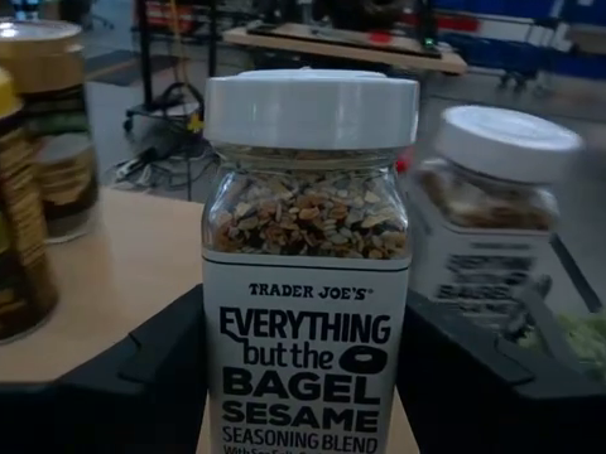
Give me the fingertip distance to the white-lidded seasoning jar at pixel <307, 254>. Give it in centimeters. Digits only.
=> 3.6
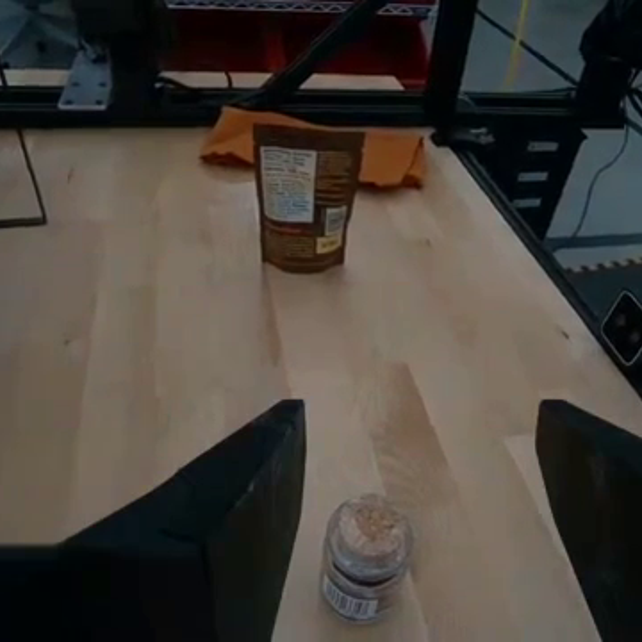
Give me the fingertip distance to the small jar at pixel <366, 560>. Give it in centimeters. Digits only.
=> 16.4
